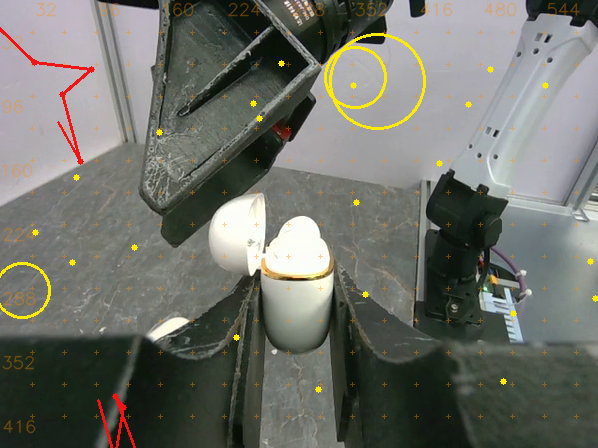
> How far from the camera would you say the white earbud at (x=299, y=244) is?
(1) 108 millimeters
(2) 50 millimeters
1
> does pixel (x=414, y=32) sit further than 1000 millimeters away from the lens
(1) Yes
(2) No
2
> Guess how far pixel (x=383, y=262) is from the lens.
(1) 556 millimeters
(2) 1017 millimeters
1
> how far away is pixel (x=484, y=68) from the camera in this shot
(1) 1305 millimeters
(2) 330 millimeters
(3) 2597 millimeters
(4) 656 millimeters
4
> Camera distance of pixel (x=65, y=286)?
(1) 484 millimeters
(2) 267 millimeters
1
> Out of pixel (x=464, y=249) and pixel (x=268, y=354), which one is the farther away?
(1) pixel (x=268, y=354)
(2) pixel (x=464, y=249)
2
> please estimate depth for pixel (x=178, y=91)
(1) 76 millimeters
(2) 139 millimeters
2
